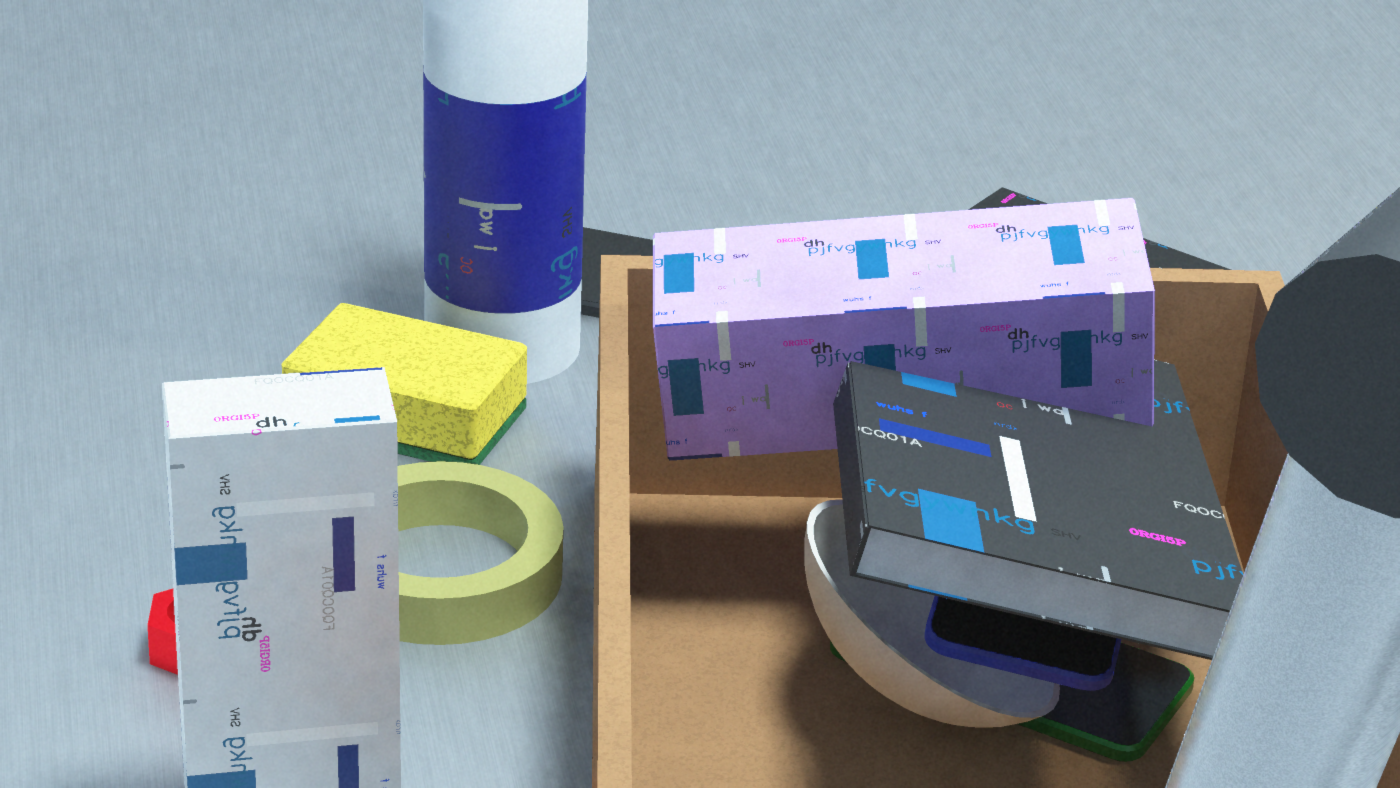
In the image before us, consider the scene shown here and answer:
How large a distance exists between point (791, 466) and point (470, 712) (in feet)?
0.704

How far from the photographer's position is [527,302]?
1.501 m

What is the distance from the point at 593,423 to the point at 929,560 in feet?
1.172

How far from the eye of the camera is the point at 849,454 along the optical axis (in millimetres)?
1233

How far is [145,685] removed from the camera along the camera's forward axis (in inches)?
51.48

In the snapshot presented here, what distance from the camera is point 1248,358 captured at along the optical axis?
1.407 metres

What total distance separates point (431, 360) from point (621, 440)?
234 mm

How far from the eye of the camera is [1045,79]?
1839 mm

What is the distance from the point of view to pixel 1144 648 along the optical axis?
1353mm

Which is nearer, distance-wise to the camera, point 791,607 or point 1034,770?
point 1034,770

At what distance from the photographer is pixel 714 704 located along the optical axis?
1.307 m

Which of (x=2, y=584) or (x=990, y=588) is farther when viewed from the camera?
(x=2, y=584)

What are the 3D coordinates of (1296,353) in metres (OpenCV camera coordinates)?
(0.118, -0.008, 0.628)

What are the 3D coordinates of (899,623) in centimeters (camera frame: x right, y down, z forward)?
(8.3, 9.6, 132.3)

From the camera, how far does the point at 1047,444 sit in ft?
4.155

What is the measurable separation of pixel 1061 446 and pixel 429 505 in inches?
11.91

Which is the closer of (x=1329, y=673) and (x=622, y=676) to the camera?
(x=1329, y=673)

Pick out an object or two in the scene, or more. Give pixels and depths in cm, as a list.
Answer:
- box (901, 310): 127.4 cm
- sponge (427, 378): 145.7 cm
